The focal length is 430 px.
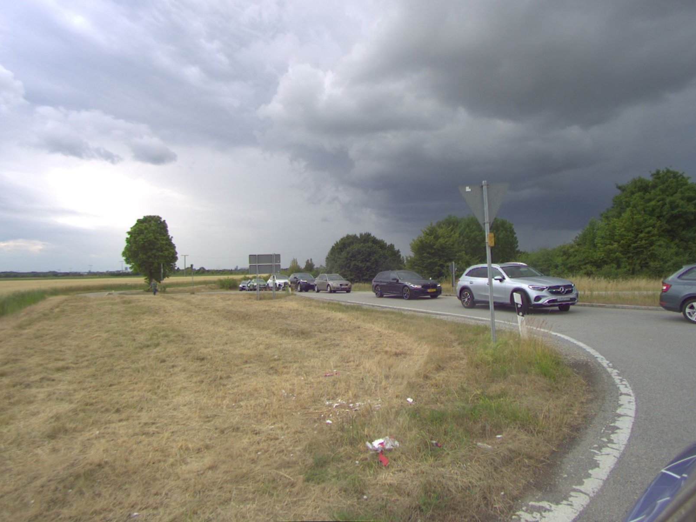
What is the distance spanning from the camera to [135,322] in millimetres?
14928

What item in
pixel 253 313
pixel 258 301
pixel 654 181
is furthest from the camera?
pixel 654 181

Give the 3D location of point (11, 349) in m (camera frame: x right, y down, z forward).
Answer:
(-7.41, 1.87, 9.19)

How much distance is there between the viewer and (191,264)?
127 ft

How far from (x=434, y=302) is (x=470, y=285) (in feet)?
9.08

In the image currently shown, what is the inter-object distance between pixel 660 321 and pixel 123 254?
54.1 m

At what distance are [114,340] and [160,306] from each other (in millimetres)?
12996

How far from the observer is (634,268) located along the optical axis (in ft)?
121

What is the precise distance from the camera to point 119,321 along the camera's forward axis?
591 inches

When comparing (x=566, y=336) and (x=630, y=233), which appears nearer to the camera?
(x=566, y=336)

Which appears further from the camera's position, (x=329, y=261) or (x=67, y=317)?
(x=329, y=261)

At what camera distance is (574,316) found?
1242 centimetres

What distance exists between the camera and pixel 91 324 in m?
13.7

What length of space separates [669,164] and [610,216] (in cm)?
611

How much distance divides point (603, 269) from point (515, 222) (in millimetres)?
13706

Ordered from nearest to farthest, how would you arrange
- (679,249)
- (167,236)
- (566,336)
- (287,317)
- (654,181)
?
1. (566,336)
2. (287,317)
3. (679,249)
4. (654,181)
5. (167,236)

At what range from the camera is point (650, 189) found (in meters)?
39.2

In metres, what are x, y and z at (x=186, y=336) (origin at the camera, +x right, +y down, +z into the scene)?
(-4.26, 1.91, 11.25)

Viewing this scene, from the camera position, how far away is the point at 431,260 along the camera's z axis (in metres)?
43.8

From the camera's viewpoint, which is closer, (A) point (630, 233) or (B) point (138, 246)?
(A) point (630, 233)

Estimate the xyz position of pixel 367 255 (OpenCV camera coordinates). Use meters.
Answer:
(2.62, -0.65, 60.30)

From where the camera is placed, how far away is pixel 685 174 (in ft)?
131

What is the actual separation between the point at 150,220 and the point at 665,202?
49.8 m
